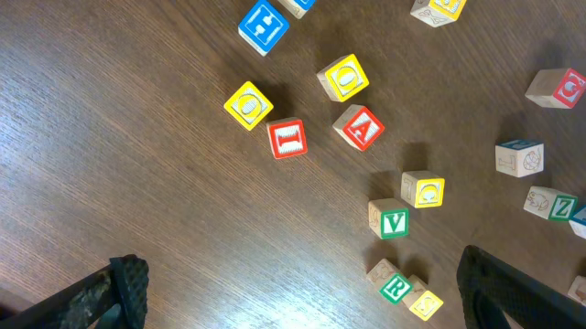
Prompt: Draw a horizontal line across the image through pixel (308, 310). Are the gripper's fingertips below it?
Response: No.

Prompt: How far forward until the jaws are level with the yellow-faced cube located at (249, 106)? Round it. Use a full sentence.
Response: Measured along the approach axis, the fingertips are short of the yellow-faced cube located at (249, 106) by 17cm.

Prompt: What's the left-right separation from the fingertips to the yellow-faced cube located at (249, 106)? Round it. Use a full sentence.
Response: Seen from the wrist camera, the yellow-faced cube located at (249, 106) is offset from the fingertips by 4cm to the left.

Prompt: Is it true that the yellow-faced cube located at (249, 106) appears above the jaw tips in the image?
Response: Yes.

